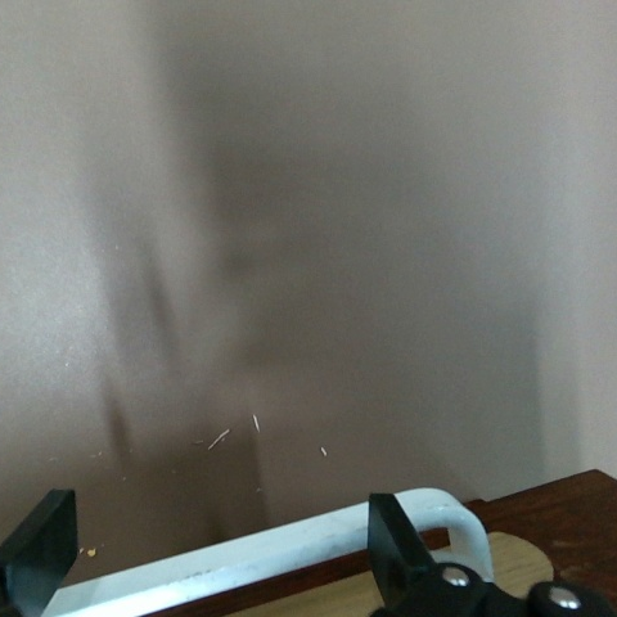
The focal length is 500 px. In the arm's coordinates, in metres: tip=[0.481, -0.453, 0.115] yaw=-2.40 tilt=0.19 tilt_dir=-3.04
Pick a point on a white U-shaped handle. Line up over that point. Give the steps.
White U-shaped handle: pixel (262, 554)
Going straight down, the gripper lands at: (201, 380)
Error right in the picture ≈ 0.011 m
Error up in the picture ≈ -0.010 m
Picture right, in the arm's axes = (cos(yaw), sin(yaw)) = (cos(-2.40), sin(-2.40)) = (-0.737, -0.675)
Picture up, in the arm's axes = (-sin(yaw), cos(yaw)) = (0.675, -0.737)
Move = error right × picture right + error up × picture up = 0.011 × (-0.737, -0.675) + (-0.010) × (0.675, -0.737) = (-0.015, 0.000) m
Goal = tip + move = (0.481, -0.453) + (-0.015, 0.000) = (0.466, -0.453) m
Length of the move = √((-0.015)² + 0.000²) = 0.015 m
Lined up already (within 0.02 m)? 0.015 < 0.02, so yes
